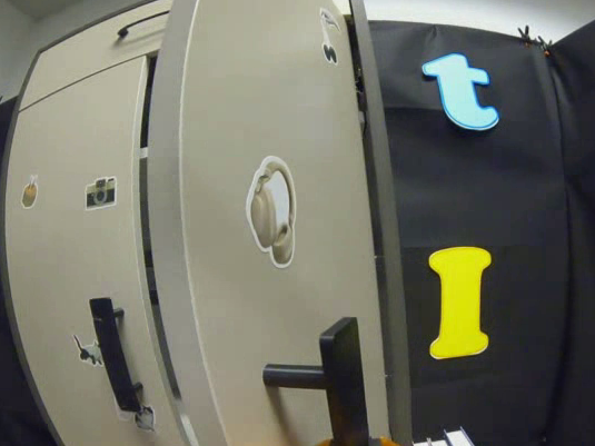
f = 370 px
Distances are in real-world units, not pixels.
The vector from pixel (97,177) to pixel (208,318) has a length of 35.8 cm.
As for pixel (547,141) and pixel (157,154), the farther away is pixel (547,141).
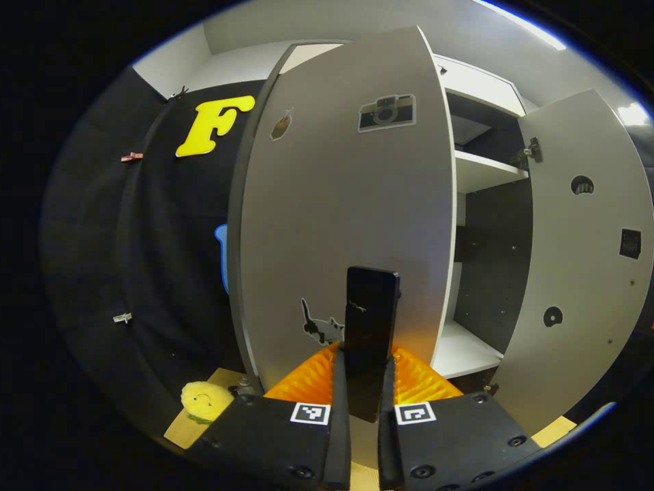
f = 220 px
The vector from pixel (367,286) to pixel (420,368) has a length of 6.1 cm.
As for pixel (386,243) and pixel (234,158), the farther away is pixel (234,158).
